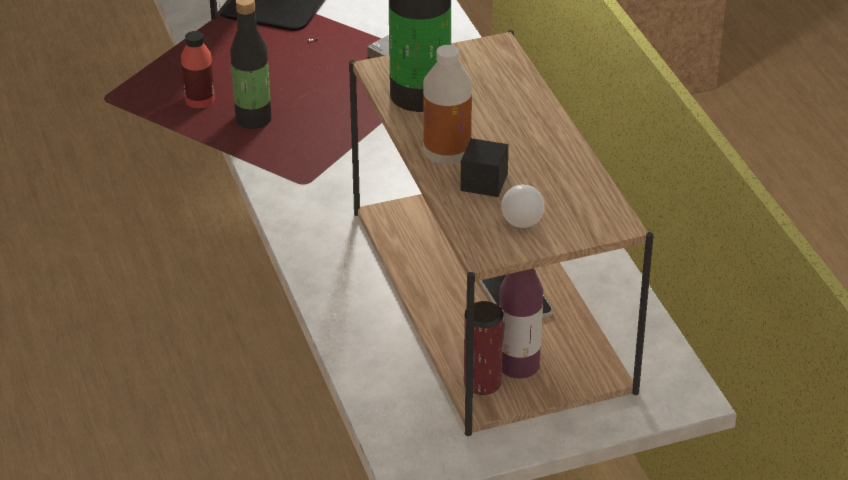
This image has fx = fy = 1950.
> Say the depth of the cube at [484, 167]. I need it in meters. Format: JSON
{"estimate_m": 2.60}
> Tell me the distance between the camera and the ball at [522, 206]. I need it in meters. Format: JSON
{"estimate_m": 2.54}
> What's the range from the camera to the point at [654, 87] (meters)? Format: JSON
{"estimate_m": 3.22}
